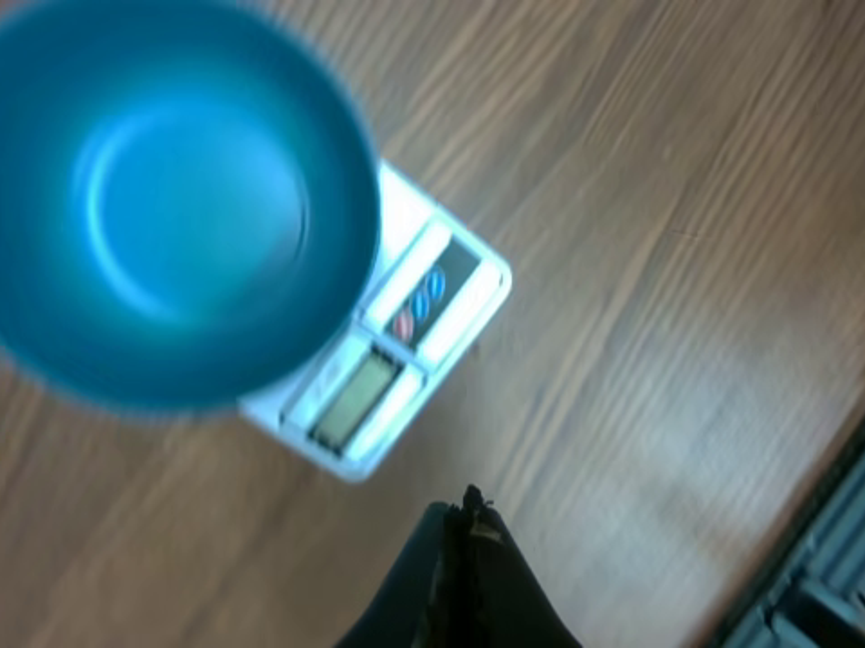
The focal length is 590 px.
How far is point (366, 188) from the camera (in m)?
0.253
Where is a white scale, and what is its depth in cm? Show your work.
Location: (341, 411)
Opposite edges: (303, 452), (453, 217)
Size in the image = sqrt((453 - 303)^2 + (452 - 217)^2) = 279 px
Actual size: about 15.7 cm
Distance from the camera = focal length * actual size / size in the image = 590 * 15.7 / 279 = 33.2 cm
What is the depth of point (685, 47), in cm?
36.1
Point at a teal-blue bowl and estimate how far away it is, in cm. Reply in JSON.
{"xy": [152, 162], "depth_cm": 28.0}
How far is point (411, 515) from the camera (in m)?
0.363
